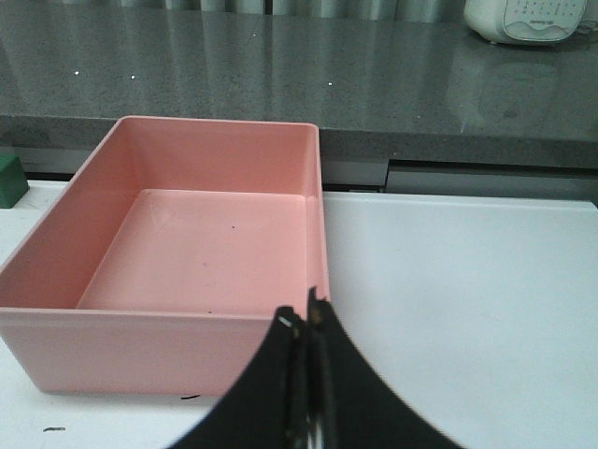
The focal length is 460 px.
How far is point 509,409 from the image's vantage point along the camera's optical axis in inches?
14.69

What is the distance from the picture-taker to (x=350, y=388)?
77 millimetres

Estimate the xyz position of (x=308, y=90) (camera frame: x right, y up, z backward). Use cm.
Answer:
(1.9, 18.5, -69.2)

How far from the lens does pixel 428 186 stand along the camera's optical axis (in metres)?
0.64

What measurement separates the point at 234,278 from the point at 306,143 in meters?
0.19

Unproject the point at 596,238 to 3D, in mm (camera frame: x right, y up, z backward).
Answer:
(367, -30, -567)

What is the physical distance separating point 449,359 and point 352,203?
0.25 m

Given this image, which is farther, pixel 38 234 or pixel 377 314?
pixel 377 314

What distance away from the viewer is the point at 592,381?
39.7 centimetres

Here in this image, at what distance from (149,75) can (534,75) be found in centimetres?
63.8

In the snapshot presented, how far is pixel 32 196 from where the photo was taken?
0.59m

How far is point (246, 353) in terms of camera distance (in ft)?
1.09

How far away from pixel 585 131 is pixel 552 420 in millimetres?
402

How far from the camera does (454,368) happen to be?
0.40 metres

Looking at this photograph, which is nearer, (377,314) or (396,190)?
(377,314)

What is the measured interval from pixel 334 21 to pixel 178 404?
940 mm

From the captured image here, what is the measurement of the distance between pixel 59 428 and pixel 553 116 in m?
0.68

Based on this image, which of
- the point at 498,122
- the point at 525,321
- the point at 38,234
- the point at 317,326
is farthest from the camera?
the point at 498,122

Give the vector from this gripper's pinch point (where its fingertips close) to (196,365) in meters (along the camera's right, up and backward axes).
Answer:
(-0.076, -0.080, -0.225)

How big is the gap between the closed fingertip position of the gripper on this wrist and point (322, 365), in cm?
3.2

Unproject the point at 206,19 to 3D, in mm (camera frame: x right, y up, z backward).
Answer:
(-197, 430, -1025)

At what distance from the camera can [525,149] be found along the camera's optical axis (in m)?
0.59

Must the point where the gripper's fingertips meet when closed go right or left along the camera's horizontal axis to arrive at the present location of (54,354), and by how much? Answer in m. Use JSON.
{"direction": "left", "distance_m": 0.176}

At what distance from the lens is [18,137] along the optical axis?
591 mm

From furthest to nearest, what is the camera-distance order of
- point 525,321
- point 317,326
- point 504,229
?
point 504,229 > point 525,321 > point 317,326

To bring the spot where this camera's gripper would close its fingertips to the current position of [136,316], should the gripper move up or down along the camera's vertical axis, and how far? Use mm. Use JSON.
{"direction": "down", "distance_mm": 36}

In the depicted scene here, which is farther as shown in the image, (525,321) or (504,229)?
(504,229)
